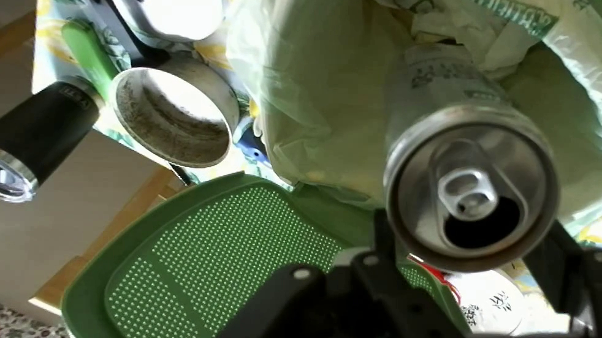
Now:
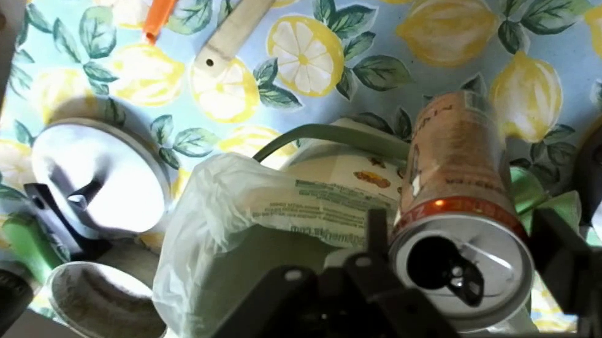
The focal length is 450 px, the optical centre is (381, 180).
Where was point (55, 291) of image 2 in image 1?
[119, 103]
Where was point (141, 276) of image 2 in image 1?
[202, 88]
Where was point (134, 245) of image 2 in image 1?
[192, 59]
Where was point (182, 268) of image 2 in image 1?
[258, 11]
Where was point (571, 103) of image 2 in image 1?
out of view
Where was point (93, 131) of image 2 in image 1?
out of view
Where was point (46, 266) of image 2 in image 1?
[108, 79]
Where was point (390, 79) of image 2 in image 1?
out of view
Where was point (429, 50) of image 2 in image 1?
out of view
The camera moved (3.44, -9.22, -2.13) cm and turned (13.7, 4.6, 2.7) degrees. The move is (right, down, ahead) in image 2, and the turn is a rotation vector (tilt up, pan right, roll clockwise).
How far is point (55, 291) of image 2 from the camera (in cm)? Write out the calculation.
Same point in image 1: (119, 103)
Lens distortion: small
With the camera's turn undone = (119, 103) rotated by (-13.7, -4.6, -2.7) degrees = (70, 224)
Disparity in y = 224 - 291 = -67 px
Pixels from centre = 224 - 180 = 44 px
Depth = (focal length * move down - pixels from centre * move ahead) / disparity = (450 * (-9.22) - 44 * (-2.13)) / (-67) = (-4149 - (-93.72)) / (-67) = -4055.28 / (-67) = 60.5 cm
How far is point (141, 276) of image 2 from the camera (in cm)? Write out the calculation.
Same point in image 1: (202, 88)
Lens distortion: small
With the camera's turn undone = (202, 88) rotated by (-13.7, -4.6, -2.7) degrees = (161, 205)
Disparity in y = 205 - 276 = -71 px
Pixels from centre = 205 - 180 = 25 px
Depth = (focal length * move down - pixels from centre * move ahead) / disparity = (450 * (-9.22) - 25 * (-2.13)) / (-71) = (-4149 - (-53.25)) / (-71) = -4095.75 / (-71) = 57.7 cm
